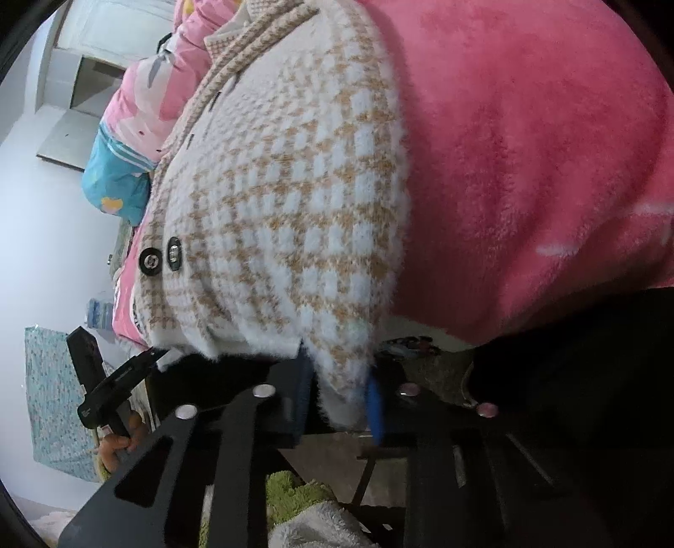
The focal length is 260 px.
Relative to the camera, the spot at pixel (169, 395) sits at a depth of two hundred eighty-seven millimetres.
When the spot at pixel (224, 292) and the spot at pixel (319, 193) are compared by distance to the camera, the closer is the spot at pixel (319, 193).
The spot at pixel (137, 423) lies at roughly two hundred thirty-four millimetres from the camera.
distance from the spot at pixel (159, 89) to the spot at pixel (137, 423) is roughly six hundred eighty-one millimetres
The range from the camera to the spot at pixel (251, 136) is one hundred twelve millimetres.
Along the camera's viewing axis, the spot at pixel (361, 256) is eighty-one millimetres out.
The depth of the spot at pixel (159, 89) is three hundred eighty-two millimetres.
